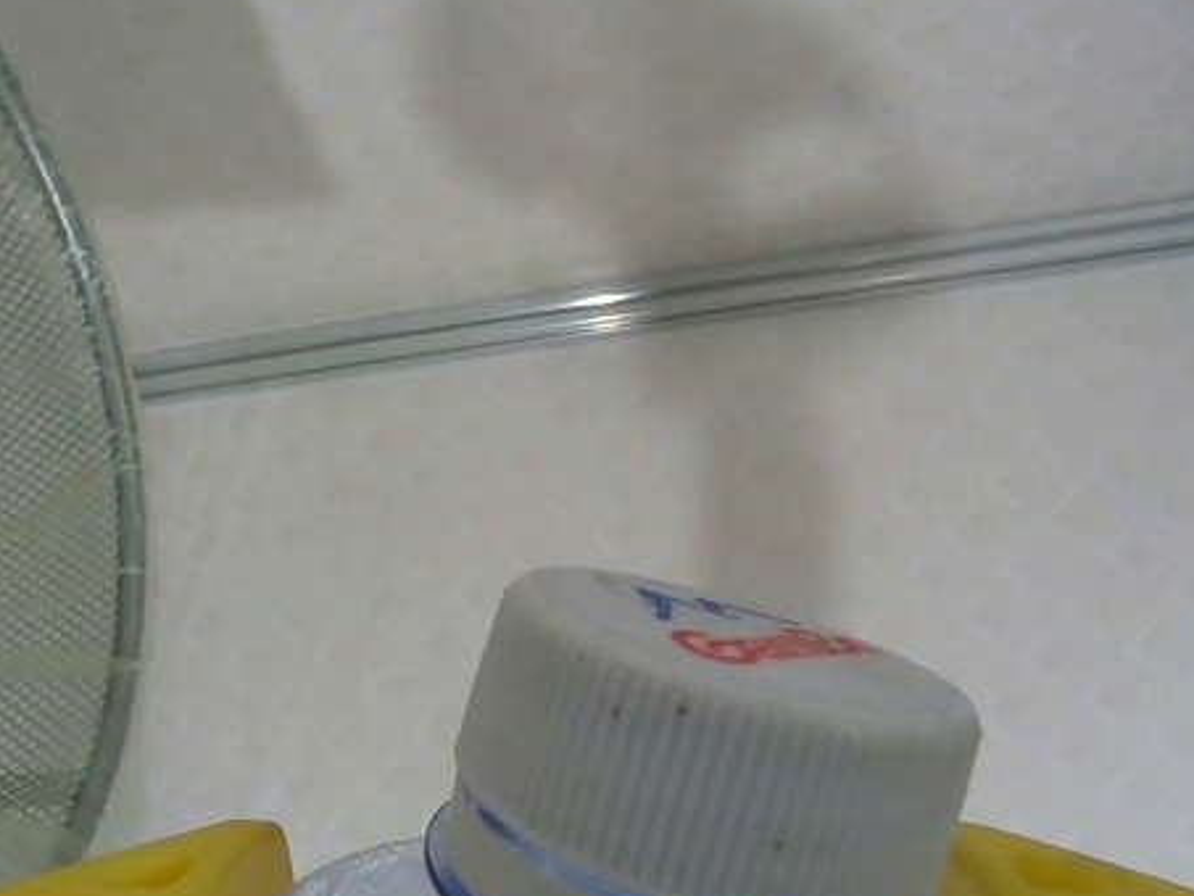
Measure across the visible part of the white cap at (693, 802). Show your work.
Actual span ~ 3.7 cm
Endpoints: (459, 736), (940, 873)
Span in the image = sqrt((940 - 459)**2 + (873 - 736)**2) = 500 px
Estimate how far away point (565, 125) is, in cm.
61.3
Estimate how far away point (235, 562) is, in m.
0.82
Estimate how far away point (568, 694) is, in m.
0.07
